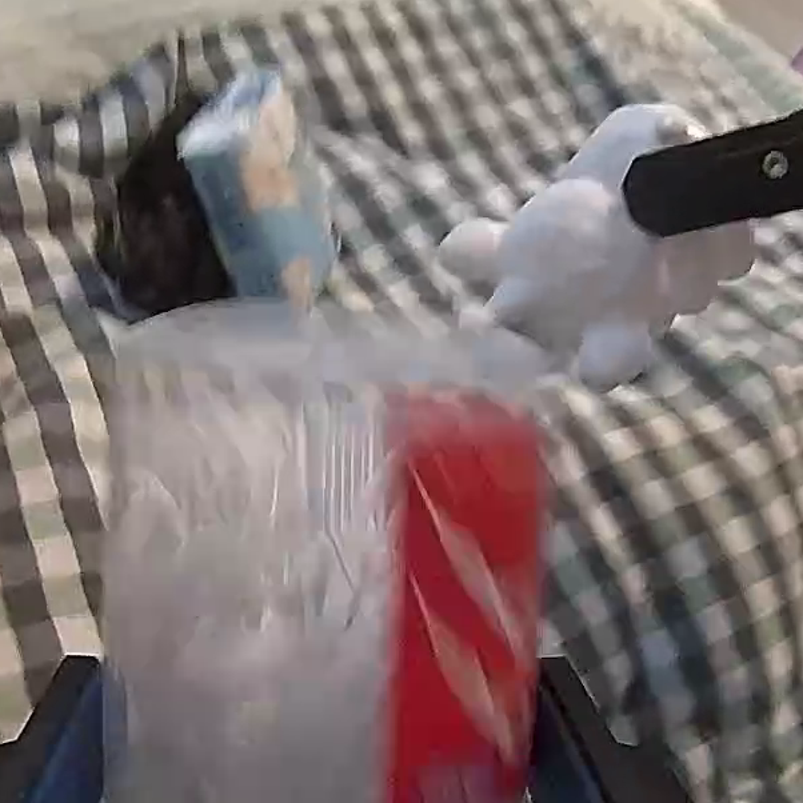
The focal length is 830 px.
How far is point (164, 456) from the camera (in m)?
0.10
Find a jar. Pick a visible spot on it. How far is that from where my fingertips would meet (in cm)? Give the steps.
Where the fingertips would meet: pixel (315, 678), depth ≈ 13.1 cm
Jar: pixel (319, 671), depth ≈ 9.5 cm
Forward = object depth − fingertip depth = 9.5 − 13.1 = -3.6 cm
Right of the fingertips ≈ 0.0 cm
Down from the fingertips ≈ -1.0 cm
Straight-line distance = √(forward² + right² + down²) = √((-3.6)² + 0.0² + (-1.0)²) = 3.7 cm
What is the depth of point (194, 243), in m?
0.24
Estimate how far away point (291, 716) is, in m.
0.10
